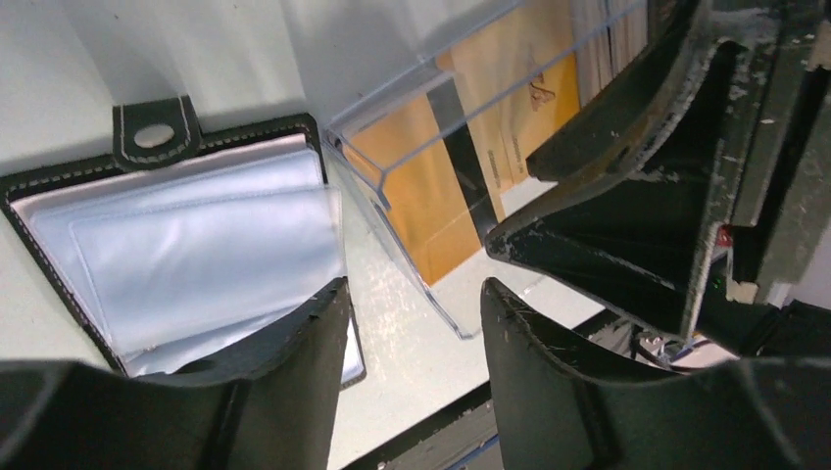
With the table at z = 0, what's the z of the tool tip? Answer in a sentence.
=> The drop is 2.6 in.
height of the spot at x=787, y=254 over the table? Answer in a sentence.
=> It's 5.4 in up.
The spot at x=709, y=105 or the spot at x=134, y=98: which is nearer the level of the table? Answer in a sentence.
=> It's the spot at x=134, y=98.
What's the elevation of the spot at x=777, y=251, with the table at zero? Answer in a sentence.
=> Its height is 5.3 in.
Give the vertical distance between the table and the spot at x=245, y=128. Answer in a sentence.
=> Its height is 0.0 in.
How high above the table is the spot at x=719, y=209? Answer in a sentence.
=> Its height is 5.0 in.
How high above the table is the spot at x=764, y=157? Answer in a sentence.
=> It's 5.2 in up.
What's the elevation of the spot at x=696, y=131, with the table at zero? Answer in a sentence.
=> It's 4.6 in up.
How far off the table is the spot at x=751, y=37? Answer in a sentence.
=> It's 5.0 in up.
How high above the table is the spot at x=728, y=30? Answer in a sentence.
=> It's 4.8 in up.
